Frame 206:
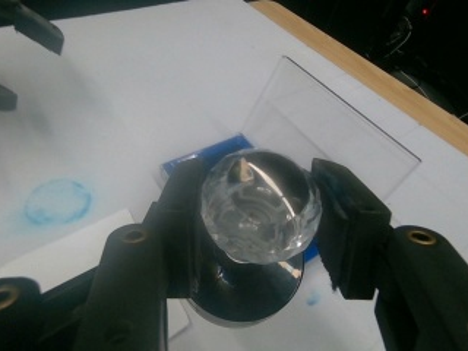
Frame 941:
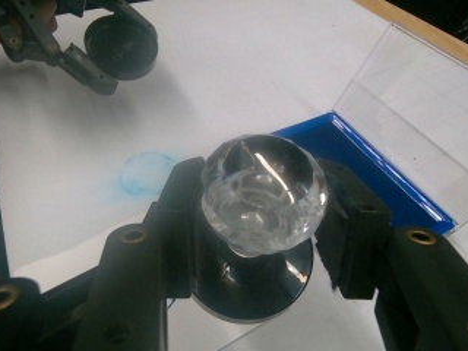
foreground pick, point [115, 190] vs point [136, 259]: point [136, 259]
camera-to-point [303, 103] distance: 0.319 m
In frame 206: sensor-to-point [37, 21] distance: 0.267 m
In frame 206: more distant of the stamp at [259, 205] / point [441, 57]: point [441, 57]
